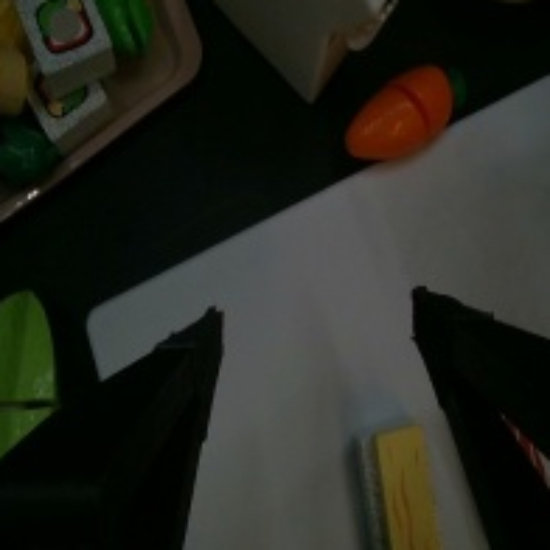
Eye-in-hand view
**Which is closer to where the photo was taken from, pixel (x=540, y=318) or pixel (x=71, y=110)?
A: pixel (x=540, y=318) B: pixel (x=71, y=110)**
B

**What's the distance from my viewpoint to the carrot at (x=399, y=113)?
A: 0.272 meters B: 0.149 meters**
A

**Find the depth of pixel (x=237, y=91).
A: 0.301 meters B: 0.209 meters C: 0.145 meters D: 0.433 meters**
A

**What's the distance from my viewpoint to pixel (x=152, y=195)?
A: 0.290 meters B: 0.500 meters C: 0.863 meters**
A

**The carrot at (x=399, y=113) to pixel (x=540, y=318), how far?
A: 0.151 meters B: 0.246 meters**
A

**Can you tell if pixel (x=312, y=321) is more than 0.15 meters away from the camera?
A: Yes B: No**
A

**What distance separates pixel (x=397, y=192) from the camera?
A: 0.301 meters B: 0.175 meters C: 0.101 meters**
A

